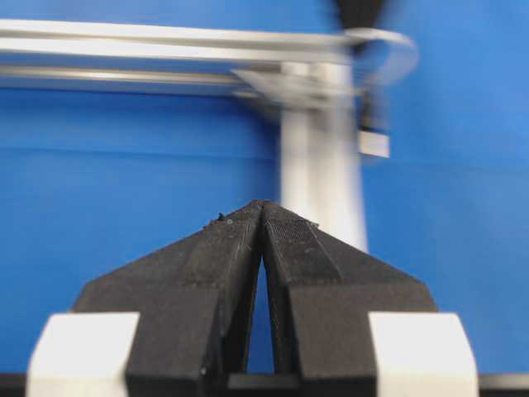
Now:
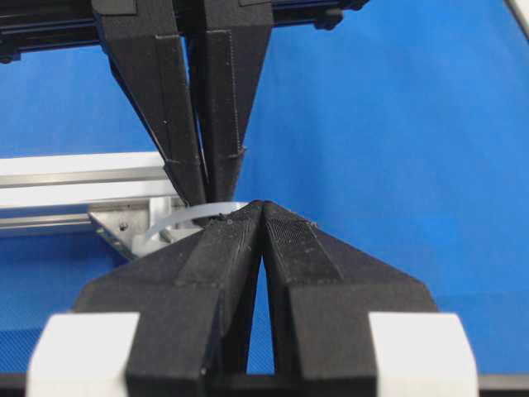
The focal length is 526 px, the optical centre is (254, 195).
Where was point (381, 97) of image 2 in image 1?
[471, 28]
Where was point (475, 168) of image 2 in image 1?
out of view
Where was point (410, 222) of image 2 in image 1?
[499, 115]
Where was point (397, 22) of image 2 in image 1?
out of view
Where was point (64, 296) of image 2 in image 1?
[204, 136]
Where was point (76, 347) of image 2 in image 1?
on the gripper
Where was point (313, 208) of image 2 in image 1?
[413, 97]
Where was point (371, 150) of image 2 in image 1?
[463, 63]
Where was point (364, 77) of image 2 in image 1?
[455, 13]
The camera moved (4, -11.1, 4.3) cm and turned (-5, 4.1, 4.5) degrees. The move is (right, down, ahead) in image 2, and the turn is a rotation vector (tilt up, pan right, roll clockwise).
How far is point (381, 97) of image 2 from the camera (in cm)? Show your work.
Match in image 1: (471, 28)
Lens distortion: small
Corrected for the turn = (471, 28) rotated by (5, -4.1, -4.5) degrees = (419, -34)
Shift in y = -34 - 97 = -131 px
Pixels from centre = -34 - 195 = -229 px
Depth = (focal length · move down - pixels from centre · move ahead) / shift = (526 · (-11.1) - (-229) · 4.3) / (-131) = (-5838.6 - (-984.7)) / (-131) = -4853.9 / (-131) = 37.1 cm
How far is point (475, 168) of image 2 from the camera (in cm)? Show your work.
Match in image 1: out of view, so can't triangulate
Depth by eye ≈ 33.5 cm
